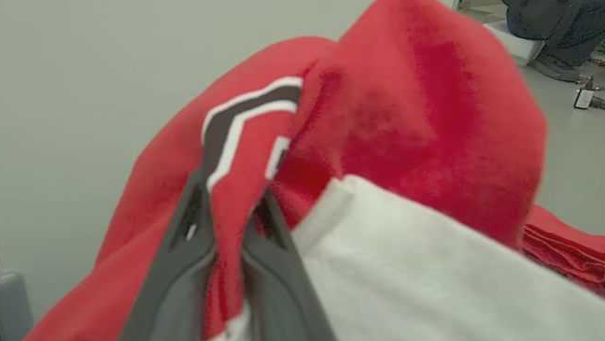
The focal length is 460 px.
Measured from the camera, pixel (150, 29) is 53 cm away.
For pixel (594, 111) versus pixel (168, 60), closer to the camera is pixel (168, 60).
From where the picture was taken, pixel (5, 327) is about 53 cm away.
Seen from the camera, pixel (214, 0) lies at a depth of 58 cm.
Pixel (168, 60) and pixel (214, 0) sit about 10 cm from each other.
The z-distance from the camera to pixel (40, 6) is 42 cm.
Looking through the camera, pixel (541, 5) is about 231 cm away.
